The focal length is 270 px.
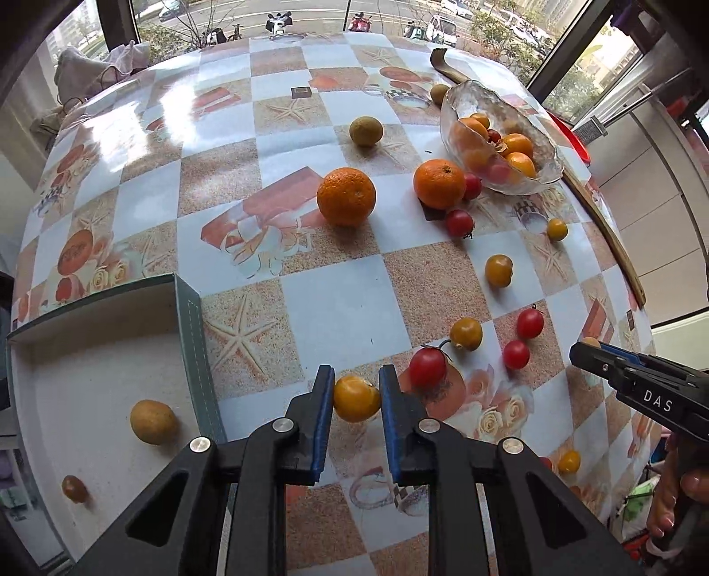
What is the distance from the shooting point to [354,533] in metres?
0.126

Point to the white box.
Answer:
[89,399]

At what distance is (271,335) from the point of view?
15.1 cm

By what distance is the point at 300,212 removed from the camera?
174 millimetres

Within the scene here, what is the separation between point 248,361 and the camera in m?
0.144

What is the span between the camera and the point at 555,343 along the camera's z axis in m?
0.183

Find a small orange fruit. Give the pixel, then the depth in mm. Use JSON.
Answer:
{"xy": [356, 398], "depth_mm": 105}

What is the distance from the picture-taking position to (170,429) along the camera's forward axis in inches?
4.40

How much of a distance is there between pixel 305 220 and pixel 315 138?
0.082 metres

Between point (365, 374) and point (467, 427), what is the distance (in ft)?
0.255

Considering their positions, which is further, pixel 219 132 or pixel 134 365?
pixel 219 132

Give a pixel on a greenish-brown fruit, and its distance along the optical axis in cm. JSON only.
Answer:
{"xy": [366, 131], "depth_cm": 18.1}

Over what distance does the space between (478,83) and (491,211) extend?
0.138 meters

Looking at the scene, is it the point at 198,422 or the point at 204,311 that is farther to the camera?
the point at 204,311

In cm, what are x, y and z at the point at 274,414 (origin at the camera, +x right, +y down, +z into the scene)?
(-4.6, 6.3, 14.0)

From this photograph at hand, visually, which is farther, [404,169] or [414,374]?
[404,169]

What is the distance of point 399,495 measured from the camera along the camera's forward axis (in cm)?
13.7

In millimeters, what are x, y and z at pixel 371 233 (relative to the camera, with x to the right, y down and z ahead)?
(10, -46, 178)

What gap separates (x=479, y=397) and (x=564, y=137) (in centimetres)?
43.4

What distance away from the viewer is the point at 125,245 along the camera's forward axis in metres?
0.145
